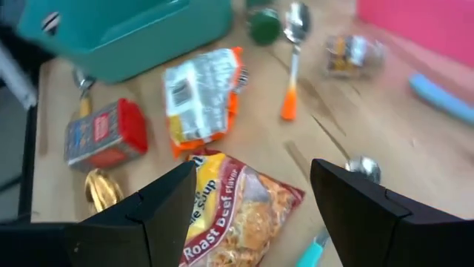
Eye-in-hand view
Operator: At a constant speed, which of the metal spoon at pixel (298, 18) or the noodle packet at pixel (246, 203) would the camera reach sooner if heading straight for it?
Robot: the noodle packet
Operator: If the two objects were slid sideways until they lined up along the camera's line of sight, which would block the other from view, the metal spoon at pixel (298, 18) or the noodle packet at pixel (246, 203)?
Robot: the noodle packet
